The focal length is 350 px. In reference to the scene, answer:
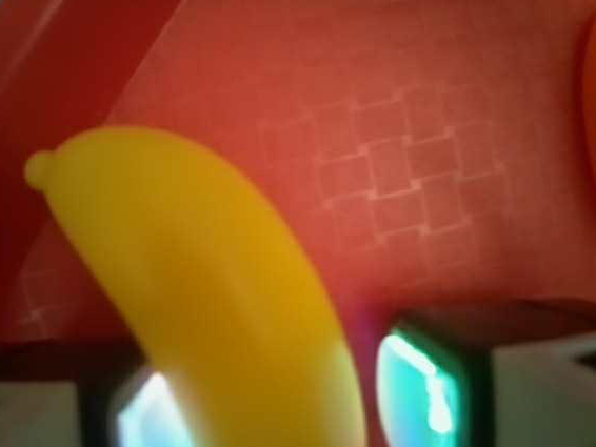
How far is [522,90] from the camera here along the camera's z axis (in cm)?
7.3

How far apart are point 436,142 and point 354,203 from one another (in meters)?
0.021

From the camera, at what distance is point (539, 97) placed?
0.073 metres

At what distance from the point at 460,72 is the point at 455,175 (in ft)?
0.071

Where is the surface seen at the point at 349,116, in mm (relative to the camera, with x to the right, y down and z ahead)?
(10, -22, 72)

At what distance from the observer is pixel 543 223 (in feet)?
0.243

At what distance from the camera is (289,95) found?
0.233 ft

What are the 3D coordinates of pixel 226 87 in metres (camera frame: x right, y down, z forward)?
(-0.014, -0.028, 0.071)

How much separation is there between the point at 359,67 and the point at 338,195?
0.027 metres

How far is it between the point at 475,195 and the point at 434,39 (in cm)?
3.4

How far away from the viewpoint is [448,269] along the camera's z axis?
0.241ft

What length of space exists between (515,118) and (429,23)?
0.089 ft

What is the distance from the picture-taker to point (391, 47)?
0.072 meters

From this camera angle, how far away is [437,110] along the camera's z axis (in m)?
0.073

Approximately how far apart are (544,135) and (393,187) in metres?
0.035

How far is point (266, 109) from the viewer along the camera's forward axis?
7.1 cm

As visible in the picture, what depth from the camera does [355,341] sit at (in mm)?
73

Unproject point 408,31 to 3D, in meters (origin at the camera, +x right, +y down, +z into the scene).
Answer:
(0.023, -0.040, 0.072)
